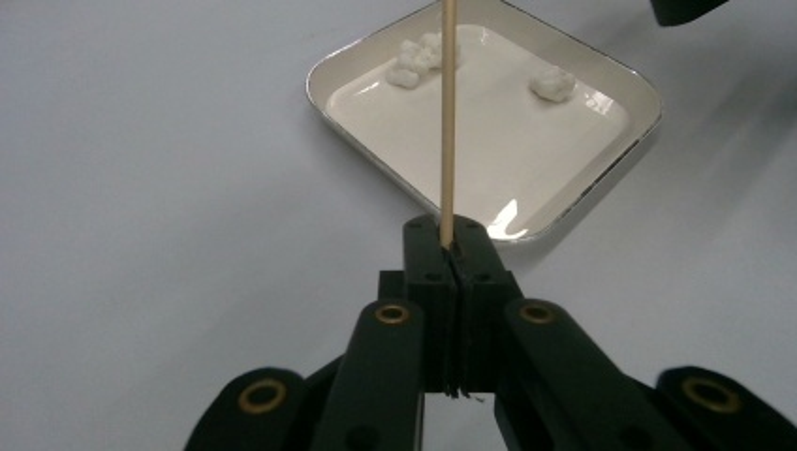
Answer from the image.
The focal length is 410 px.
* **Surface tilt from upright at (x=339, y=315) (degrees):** 90
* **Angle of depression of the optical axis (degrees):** 57
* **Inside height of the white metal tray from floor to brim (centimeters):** 1.6
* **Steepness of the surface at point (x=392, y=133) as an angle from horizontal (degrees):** 1
